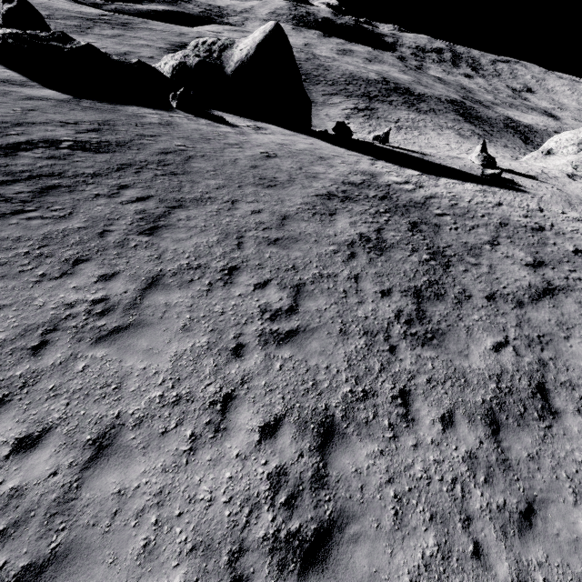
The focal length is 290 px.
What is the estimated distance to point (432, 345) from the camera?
8.30 m

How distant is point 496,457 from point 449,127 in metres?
64.7

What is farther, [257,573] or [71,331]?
[71,331]

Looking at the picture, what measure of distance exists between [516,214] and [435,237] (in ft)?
26.3

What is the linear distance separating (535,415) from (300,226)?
898 cm

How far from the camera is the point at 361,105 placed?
180 feet

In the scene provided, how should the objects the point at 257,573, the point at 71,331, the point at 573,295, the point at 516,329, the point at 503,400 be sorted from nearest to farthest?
1. the point at 257,573
2. the point at 71,331
3. the point at 503,400
4. the point at 516,329
5. the point at 573,295

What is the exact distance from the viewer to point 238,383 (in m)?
6.39

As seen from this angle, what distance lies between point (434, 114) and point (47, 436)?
3012 inches

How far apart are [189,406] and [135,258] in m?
4.87

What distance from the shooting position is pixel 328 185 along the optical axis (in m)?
14.6

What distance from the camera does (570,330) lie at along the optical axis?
9.98 meters

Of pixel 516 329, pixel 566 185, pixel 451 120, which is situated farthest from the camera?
pixel 451 120

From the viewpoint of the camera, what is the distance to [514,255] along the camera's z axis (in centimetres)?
1310

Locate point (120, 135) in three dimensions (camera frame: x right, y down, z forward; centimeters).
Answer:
(-803, -730, 1370)

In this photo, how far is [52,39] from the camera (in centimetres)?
1942

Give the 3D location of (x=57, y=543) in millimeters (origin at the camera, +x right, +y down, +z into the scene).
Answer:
(-3335, 3608, 4160)

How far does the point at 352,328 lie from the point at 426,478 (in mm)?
3721

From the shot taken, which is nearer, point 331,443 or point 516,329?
point 331,443

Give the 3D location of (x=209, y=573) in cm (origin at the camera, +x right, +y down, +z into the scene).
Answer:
(-118, 410, 423)

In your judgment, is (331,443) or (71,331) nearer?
(331,443)

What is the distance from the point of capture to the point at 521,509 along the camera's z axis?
18.4ft

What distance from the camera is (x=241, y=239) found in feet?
33.0
